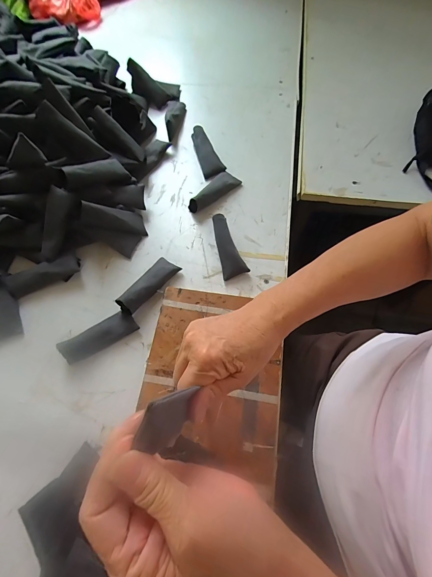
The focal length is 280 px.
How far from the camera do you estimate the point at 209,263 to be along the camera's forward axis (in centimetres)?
45.8

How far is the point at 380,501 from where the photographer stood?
257 millimetres

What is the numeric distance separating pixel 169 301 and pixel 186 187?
235 mm

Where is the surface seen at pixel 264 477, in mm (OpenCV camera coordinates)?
(56, 219, 325)

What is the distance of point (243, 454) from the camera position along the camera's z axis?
1.114 feet

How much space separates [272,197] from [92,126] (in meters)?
0.334

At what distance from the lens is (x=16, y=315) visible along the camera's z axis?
1.390ft

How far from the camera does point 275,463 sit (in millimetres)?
334

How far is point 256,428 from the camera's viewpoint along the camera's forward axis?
13.83 inches

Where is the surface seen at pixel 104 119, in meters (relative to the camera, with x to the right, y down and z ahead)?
(-0.190, -0.290, 0.482)

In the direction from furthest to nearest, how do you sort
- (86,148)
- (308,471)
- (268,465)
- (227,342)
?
(86,148) > (308,471) > (268,465) > (227,342)

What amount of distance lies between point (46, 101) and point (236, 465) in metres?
0.556

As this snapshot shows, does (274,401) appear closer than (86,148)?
Yes

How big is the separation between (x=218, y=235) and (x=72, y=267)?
232 mm

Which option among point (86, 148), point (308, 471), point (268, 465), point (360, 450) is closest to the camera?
point (360, 450)

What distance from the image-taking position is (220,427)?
1.157ft

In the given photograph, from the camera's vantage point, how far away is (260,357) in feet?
0.762

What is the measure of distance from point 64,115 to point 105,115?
0.246 feet

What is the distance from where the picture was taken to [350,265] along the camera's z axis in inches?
10.77

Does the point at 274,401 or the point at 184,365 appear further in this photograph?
the point at 274,401

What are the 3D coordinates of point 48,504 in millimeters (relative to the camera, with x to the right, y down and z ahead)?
(-198, 254, 332)

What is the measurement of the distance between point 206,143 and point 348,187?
275 millimetres

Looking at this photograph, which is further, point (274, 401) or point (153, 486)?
point (274, 401)
